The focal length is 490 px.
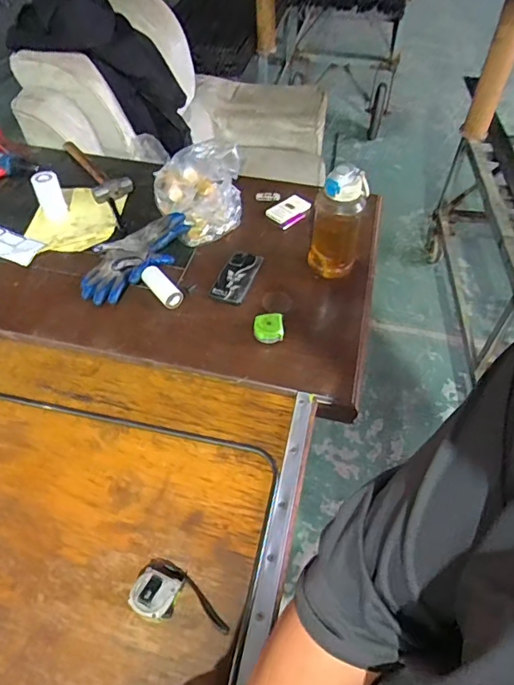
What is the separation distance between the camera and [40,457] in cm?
79.0

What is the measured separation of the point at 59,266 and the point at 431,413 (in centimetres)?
130.3

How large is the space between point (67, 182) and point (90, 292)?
1.583 ft

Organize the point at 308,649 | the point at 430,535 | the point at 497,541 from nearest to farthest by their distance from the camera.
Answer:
the point at 497,541 < the point at 430,535 < the point at 308,649

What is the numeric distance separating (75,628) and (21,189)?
115.7 centimetres

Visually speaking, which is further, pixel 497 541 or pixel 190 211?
pixel 190 211

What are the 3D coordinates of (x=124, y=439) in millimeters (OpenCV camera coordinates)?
(-217, 160, 807)

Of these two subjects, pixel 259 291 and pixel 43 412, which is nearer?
pixel 43 412

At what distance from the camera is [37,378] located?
0.887 meters

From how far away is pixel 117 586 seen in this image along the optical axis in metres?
0.669

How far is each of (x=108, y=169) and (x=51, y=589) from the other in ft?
3.476

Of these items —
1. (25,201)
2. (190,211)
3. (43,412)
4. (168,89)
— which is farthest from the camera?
(168,89)

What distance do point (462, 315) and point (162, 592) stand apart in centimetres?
183.3

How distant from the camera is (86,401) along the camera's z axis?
0.861m

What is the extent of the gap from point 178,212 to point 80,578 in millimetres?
798

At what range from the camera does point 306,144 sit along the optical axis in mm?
2174

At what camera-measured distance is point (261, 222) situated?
120.0 centimetres

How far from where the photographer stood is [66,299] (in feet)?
3.340

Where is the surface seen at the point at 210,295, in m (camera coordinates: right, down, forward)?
(-0.100, -0.102, 1.050)

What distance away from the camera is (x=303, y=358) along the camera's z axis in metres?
0.924

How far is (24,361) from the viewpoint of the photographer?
35.80 inches

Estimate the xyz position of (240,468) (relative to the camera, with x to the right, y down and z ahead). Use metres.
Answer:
(-0.027, 0.200, 0.781)

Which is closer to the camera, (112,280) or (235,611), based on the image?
(235,611)
